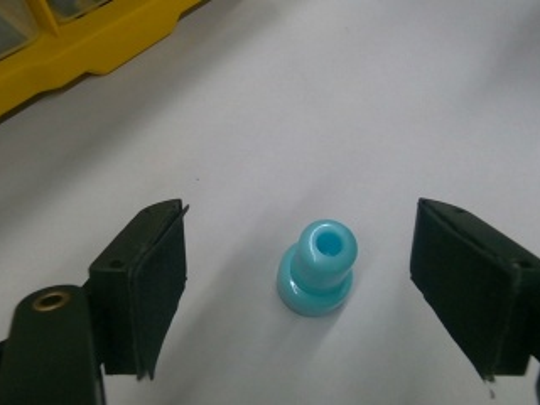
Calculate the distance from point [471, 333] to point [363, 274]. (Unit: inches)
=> Close to 2.5 in.
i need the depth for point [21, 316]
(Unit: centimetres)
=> Approximately 6.0 cm.
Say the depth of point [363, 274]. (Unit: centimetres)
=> Roughly 14.3 cm from the viewpoint.
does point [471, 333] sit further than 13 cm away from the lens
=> No.
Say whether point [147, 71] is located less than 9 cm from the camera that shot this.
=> No.
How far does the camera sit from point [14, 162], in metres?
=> It's roughly 0.158 m from the lens.
